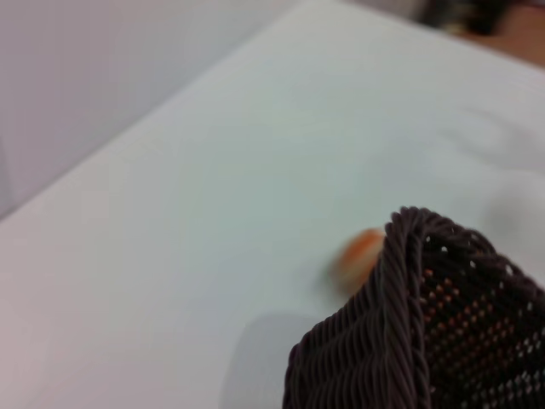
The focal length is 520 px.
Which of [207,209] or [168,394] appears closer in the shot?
[168,394]

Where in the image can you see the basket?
(426,333)

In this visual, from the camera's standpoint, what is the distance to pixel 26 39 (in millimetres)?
425

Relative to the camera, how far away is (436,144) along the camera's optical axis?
0.660m

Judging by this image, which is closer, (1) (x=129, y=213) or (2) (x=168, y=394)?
(2) (x=168, y=394)

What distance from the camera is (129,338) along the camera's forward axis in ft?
1.407

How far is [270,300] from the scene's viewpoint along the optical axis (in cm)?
47.0

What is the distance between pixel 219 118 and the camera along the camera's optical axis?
0.648 m

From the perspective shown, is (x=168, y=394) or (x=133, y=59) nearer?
(x=168, y=394)

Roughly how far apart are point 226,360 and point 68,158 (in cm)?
27.2

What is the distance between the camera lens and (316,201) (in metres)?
0.563

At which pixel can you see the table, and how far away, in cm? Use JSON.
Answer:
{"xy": [214, 170], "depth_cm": 57.9}

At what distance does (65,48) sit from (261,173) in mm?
233

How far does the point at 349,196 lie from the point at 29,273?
32.9cm

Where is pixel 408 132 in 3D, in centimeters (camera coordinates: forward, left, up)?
(67.0, -18.2, 9.6)

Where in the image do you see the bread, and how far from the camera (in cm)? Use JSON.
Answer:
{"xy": [358, 252], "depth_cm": 47.3}

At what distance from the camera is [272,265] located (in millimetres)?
497

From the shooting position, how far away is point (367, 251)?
0.471 m

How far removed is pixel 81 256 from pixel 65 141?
12.5 centimetres

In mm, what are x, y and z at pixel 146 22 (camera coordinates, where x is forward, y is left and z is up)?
(548, 126, 193)
